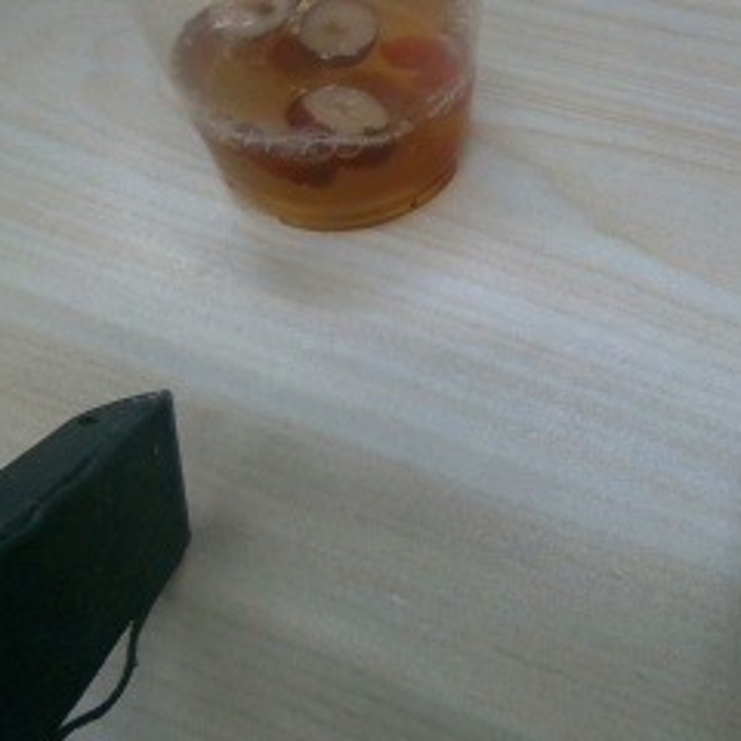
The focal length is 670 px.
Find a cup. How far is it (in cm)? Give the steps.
Position in the image: (322, 84)
Endpoints: (189, 115), (467, 115)
Size in pixels = 467 - 189 = 278 px
Real size ≈ 4.6 cm
Depth = focal length × real size / size in pixels = 670 × 4.6 / 278 = 11.1 cm
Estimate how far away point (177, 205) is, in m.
0.12
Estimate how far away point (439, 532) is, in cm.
9.7
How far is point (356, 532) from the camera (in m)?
0.10
